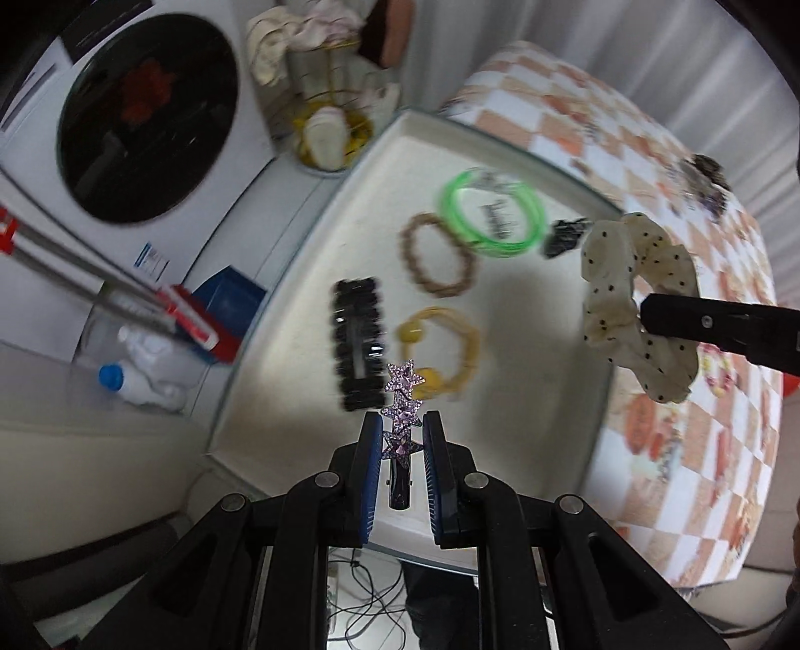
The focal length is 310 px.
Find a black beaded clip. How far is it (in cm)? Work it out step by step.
Pixel: (358, 340)
Opposite edges: (334, 347), (383, 342)
Apparent size = √((383 - 334)² + (347 - 342)²) = 49 px
True size ≈ 2.9 cm
Distance = focal length × true size / apparent size = 310 × 2.9 / 49 = 18.3 cm
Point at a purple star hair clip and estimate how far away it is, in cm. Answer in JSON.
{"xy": [402, 400], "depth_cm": 12.3}
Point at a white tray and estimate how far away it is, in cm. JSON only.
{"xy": [280, 400], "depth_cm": 17.7}
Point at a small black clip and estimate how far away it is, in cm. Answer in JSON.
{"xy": [565, 235], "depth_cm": 20.2}
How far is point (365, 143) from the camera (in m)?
0.858
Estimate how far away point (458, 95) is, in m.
0.271
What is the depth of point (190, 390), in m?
0.681
